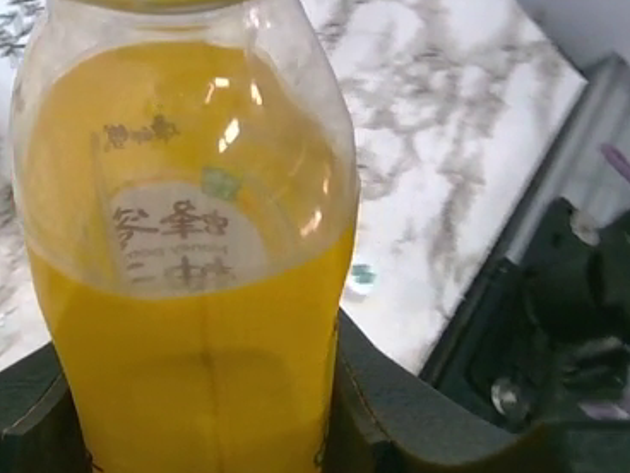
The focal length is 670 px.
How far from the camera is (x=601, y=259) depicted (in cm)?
44.8

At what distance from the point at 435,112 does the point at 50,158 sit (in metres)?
0.500

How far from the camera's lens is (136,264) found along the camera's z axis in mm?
73

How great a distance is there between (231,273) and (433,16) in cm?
55.3

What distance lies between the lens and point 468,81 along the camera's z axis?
58.0 centimetres

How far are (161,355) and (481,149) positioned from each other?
0.515 metres

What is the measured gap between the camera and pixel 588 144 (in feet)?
2.107

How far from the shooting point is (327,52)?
505mm

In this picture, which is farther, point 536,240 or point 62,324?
point 536,240

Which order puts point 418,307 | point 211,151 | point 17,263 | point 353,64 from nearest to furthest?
point 211,151 < point 17,263 < point 418,307 < point 353,64

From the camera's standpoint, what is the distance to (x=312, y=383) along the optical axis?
9.1 centimetres

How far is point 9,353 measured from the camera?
1.074ft

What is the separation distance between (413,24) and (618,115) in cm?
25.1

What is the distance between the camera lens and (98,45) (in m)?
0.069

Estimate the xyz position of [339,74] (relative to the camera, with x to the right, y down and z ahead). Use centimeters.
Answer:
(1.8, -12.1, 50.4)

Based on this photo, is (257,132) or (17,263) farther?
(17,263)

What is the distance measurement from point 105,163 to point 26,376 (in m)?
0.042

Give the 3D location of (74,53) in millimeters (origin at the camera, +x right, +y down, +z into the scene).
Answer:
(-26, -20, 69)

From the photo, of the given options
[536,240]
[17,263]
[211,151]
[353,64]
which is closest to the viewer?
[211,151]

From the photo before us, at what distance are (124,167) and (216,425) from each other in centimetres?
3.8

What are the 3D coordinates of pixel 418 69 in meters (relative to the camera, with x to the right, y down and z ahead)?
(0.083, -0.136, 0.552)

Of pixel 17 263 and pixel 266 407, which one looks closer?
pixel 266 407

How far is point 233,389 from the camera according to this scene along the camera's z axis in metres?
0.085
